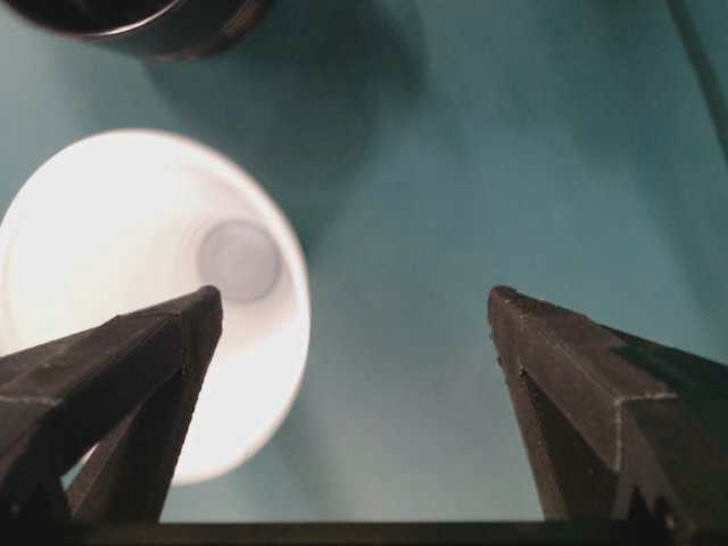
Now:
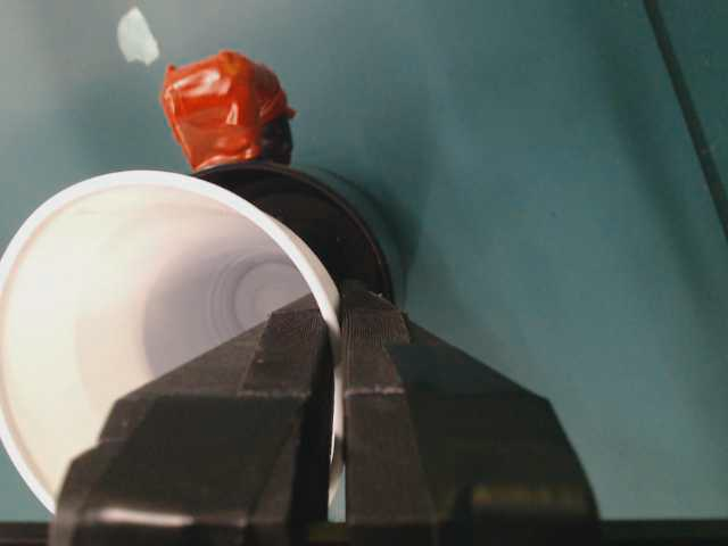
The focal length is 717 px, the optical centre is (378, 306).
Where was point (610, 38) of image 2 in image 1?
out of view
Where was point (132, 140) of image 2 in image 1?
out of view
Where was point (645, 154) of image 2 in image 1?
out of view
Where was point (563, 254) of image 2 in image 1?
out of view
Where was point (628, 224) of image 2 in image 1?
out of view
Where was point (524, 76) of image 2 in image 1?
out of view
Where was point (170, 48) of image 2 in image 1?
out of view
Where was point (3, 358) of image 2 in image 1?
out of view
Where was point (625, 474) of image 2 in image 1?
[533, 160]
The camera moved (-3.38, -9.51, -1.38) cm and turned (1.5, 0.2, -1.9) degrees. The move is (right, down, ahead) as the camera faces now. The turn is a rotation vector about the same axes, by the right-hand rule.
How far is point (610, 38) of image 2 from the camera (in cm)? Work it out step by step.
Same point in image 1: out of view, so can't triangulate
Depth: about 21.5 cm
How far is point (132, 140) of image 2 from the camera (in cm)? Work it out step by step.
Same point in image 1: out of view, so can't triangulate
Depth: about 23.5 cm
